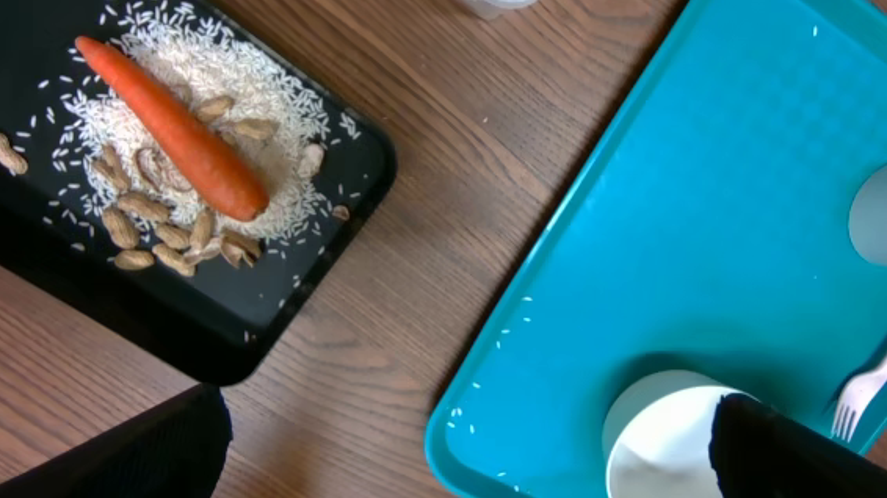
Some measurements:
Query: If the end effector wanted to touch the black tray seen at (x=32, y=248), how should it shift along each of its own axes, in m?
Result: Move the gripper 0.262 metres left, 0.067 metres down and 0.194 metres forward.
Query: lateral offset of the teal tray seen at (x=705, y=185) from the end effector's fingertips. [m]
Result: About 0.155 metres right, I think.
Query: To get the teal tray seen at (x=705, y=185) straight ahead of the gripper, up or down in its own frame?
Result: In the end effector's frame, pointing straight at the teal tray seen at (x=705, y=185) requires the gripper to move down.
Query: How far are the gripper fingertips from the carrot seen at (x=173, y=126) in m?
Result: roughly 0.262 metres
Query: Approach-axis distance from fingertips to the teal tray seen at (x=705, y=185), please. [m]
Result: Looks like 0.247 metres.
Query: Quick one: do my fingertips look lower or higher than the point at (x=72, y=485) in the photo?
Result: The fingertips are higher in the photo.
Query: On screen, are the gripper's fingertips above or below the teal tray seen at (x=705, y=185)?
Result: In the photo, the gripper's fingertips are below the teal tray seen at (x=705, y=185).
